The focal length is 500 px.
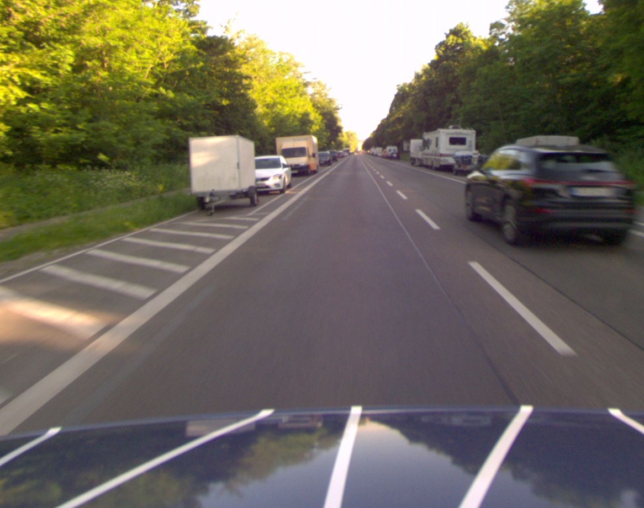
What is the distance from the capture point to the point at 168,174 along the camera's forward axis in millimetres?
24503

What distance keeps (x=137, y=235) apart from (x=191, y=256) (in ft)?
11.3

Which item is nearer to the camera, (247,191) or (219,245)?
(219,245)

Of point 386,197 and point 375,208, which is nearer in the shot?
point 375,208

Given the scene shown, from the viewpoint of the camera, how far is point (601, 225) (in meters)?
5.18

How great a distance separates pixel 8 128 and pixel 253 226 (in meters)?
12.7

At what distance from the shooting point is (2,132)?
18.1 meters

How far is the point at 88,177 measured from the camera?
1872cm

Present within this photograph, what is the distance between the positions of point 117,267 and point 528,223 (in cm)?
622

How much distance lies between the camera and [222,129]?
38.6 meters

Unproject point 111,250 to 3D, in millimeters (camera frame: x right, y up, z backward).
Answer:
(-3784, 133, -9604)

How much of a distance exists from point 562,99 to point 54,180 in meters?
32.3

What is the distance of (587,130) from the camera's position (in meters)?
32.0

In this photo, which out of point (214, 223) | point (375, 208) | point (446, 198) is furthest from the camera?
point (446, 198)

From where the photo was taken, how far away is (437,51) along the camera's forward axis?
210 feet

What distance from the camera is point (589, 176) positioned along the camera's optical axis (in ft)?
17.9

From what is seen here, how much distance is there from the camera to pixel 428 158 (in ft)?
136

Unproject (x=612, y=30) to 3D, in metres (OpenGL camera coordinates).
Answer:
(18.82, 14.20, -29.02)

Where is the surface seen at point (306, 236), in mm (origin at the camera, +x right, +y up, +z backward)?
(-265, 382, -10145)

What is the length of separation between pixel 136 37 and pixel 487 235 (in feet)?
68.2

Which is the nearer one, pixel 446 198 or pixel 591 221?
pixel 591 221

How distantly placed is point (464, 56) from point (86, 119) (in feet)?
199

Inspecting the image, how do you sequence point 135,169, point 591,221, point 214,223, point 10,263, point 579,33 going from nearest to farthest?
point 591,221 < point 10,263 < point 214,223 < point 135,169 < point 579,33
